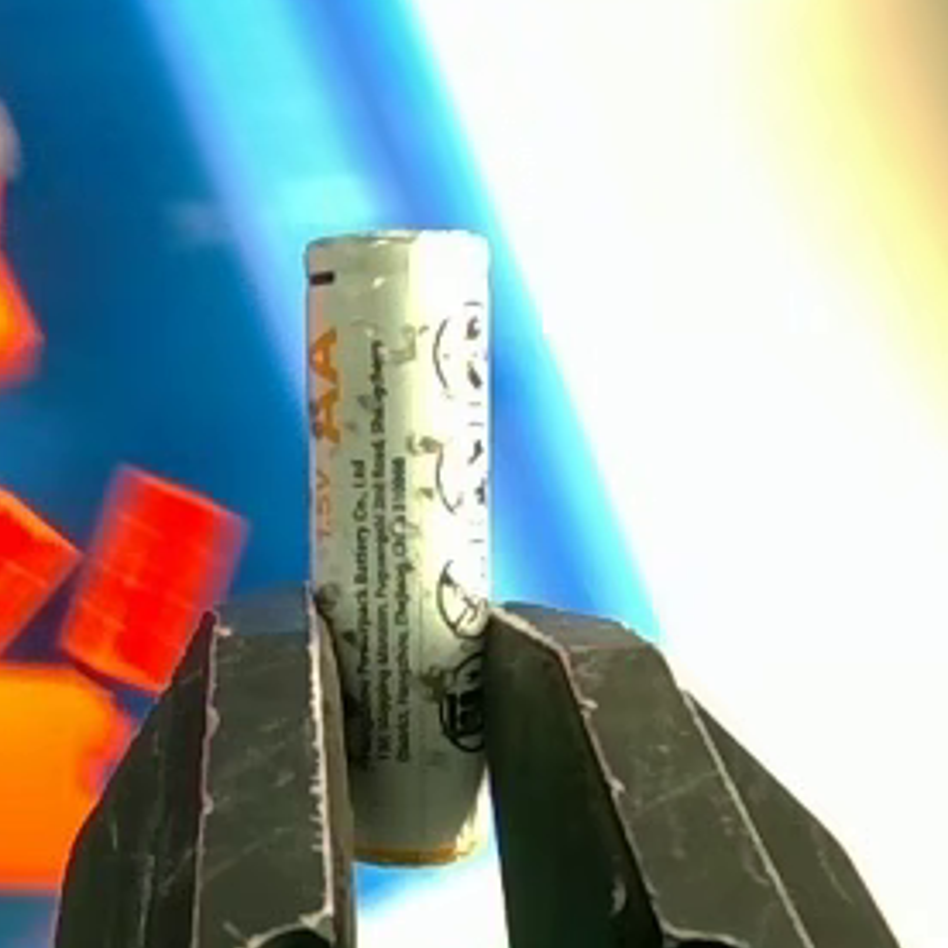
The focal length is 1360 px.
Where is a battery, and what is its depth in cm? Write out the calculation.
Location: (396, 297)
Edge pixels: (395, 231), (405, 863)
Size in the image = √((405 − 395)² + (863 − 231)²) = 632 px
Actual size ≈ 4.8 cm
Depth = focal length × actual size / size in the image = 1360 × 4.8 / 632 = 10.3 cm
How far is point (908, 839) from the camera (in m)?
0.25
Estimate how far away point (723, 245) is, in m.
0.26
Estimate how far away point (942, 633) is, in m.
0.26
